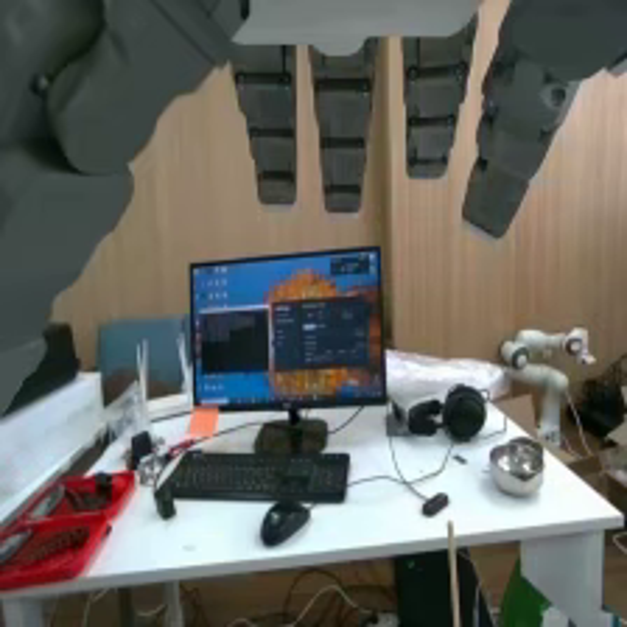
Grasp planning: width of the shiny bowl (mm)? Leave out the unit.
114
please estimate depth for the shiny bowl
[mm] Leave out the unit.
807
closer one? the keyboard / the mouse
mouse
